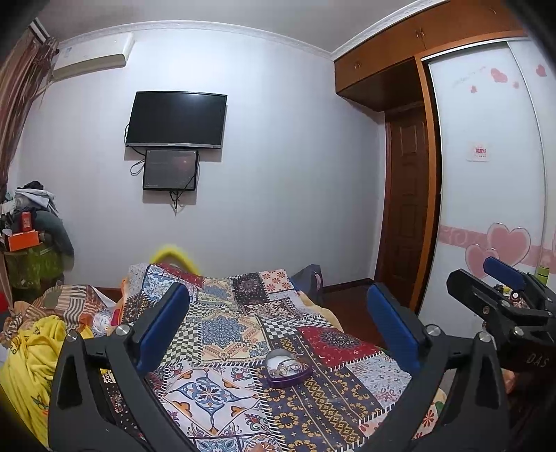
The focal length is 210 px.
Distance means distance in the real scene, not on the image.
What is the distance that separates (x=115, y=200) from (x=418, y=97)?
2.736m

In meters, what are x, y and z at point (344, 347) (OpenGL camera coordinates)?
(0.162, -0.305, -0.449)

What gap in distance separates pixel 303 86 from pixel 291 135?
21.41 inches

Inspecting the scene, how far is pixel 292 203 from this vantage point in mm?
1795

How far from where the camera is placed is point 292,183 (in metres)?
1.769

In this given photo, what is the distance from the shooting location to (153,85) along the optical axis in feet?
3.907

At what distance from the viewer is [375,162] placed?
213.3cm

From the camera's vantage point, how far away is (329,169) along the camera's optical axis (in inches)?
74.71

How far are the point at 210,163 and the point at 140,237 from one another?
77.0 cm

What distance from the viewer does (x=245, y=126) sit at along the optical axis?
1.543 metres

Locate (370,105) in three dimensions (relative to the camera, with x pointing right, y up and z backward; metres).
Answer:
(1.008, 1.305, -1.916)

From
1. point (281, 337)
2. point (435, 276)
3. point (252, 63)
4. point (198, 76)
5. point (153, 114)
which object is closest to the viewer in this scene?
point (281, 337)

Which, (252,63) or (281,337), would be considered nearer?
(281,337)

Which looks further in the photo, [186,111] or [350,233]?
[350,233]

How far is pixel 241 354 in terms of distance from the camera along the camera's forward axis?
1.418 ft

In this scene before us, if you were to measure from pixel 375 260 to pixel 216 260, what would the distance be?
5.638 ft

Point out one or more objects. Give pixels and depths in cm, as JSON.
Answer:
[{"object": "heart-shaped purple box", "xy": [287, 371], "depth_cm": 36.2}, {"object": "patchwork bedspread", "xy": [222, 334], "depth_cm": 49.3}]

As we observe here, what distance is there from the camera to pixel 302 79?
166.7 centimetres
